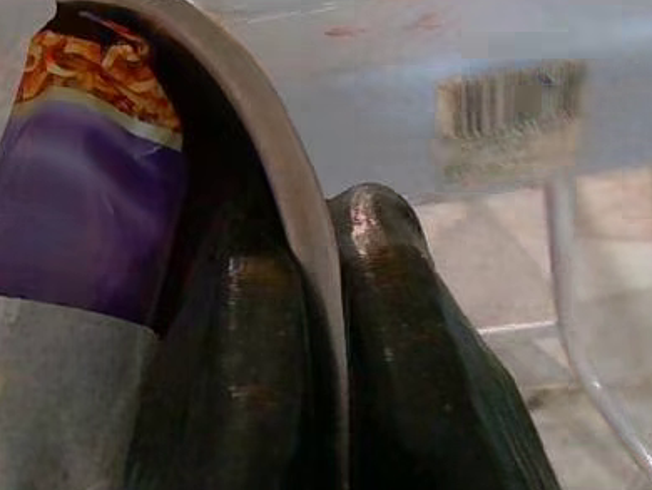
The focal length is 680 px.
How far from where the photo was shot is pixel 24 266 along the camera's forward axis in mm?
89

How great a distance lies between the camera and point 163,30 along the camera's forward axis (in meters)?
0.104

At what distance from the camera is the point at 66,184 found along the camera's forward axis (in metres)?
0.095

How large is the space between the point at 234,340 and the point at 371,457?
0.052ft

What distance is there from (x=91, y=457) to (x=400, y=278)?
0.046m

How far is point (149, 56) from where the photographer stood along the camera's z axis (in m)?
0.107

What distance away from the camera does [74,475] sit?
83 mm

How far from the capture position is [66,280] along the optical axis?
9.1cm

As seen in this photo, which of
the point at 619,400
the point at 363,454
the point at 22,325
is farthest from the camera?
the point at 619,400

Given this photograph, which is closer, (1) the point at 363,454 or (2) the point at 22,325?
(1) the point at 363,454

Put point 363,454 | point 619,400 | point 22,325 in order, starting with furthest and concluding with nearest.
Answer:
point 619,400
point 22,325
point 363,454

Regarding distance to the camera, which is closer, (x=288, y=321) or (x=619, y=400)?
(x=288, y=321)

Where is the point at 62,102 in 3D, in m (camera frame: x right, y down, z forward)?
(-0.040, -0.022, 0.099)

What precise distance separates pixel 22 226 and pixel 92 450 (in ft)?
0.104

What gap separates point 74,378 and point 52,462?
0.010 metres

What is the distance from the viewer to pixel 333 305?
71 millimetres

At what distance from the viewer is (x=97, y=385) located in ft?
0.288

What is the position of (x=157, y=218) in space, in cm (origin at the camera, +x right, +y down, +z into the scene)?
(-2.6, -0.4, 10.2)

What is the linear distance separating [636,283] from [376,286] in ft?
3.254

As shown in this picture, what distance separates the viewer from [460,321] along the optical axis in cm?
6.7

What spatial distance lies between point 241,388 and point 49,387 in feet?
0.126

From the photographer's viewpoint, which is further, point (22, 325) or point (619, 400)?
point (619, 400)

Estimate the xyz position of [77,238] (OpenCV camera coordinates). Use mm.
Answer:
(-35, -1, 93)
